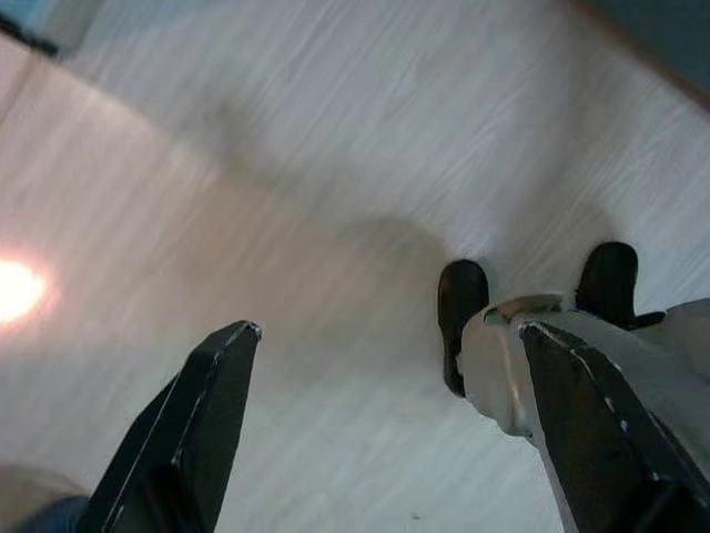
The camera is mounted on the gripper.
In this picture, how far from the camera is the surface at 253,310? -> About 61 centimetres.
From this vantage point, how far off is the surface at 597,238? -> About 60 centimetres from the camera.
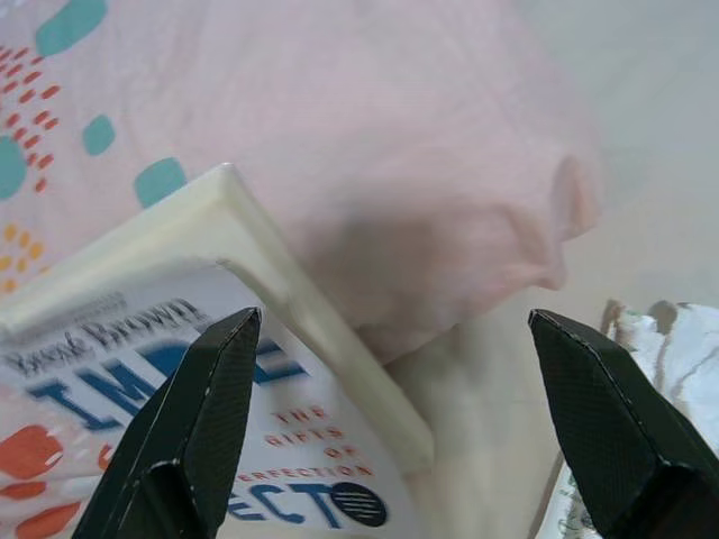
In this picture, how far from the camera is the surface at 225,334? -> About 9 centimetres.
From this vantage point, how far off is the surface at 348,220? -> About 18 centimetres from the camera.
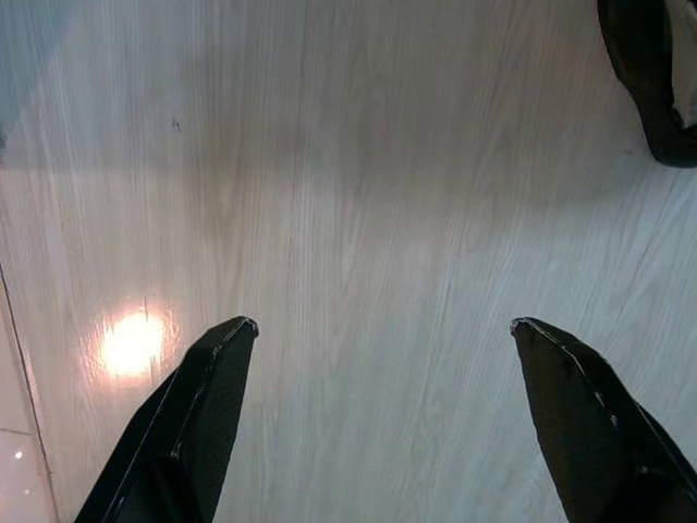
In this picture, how far from the camera is the surface at 232,68? -> About 33 centimetres.
From this vantage point, how far off is the surface at 52,286? -> About 42 centimetres from the camera.
